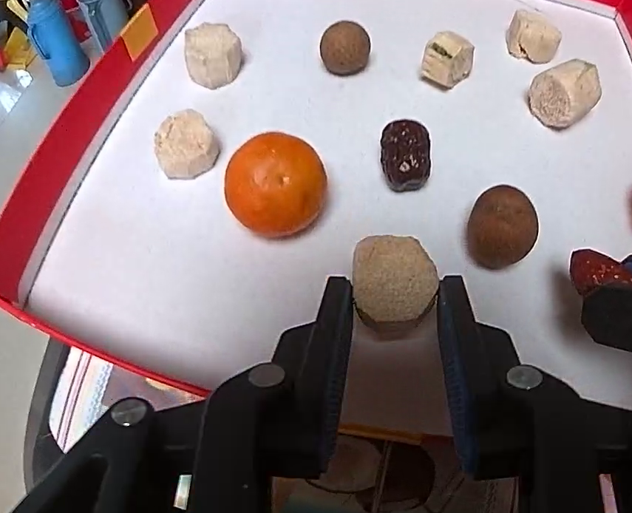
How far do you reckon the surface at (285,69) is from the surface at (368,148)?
approximately 0.060 m
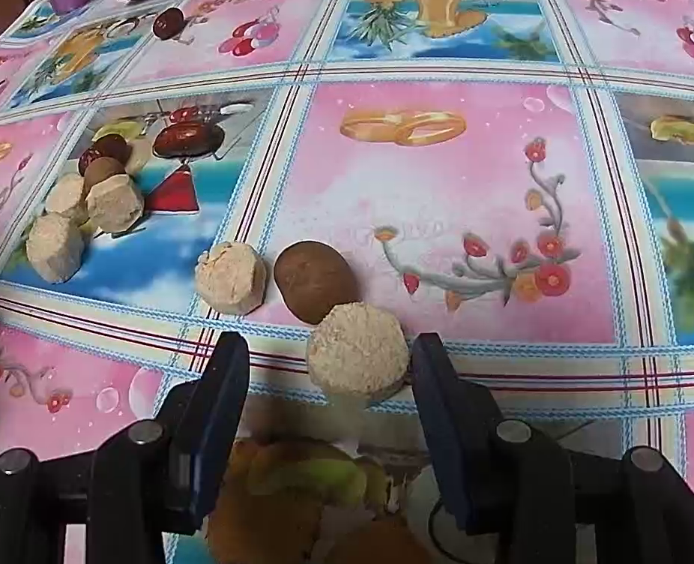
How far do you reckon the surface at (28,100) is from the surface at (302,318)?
approximately 0.316 m
